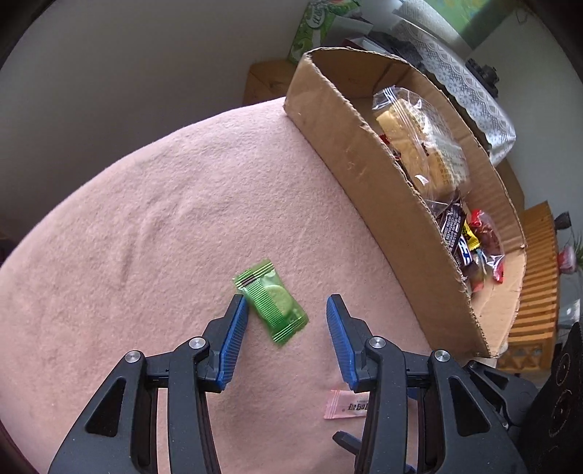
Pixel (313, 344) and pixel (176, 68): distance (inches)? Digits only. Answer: 25.4
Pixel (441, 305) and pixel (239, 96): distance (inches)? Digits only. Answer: 31.4
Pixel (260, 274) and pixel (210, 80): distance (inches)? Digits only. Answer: 25.8
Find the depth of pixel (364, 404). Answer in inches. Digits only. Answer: 4.8
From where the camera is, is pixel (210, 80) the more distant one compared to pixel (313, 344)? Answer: yes
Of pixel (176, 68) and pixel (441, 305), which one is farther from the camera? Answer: pixel (176, 68)
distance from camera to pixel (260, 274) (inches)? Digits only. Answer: 5.1
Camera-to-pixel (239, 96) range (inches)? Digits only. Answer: 25.2
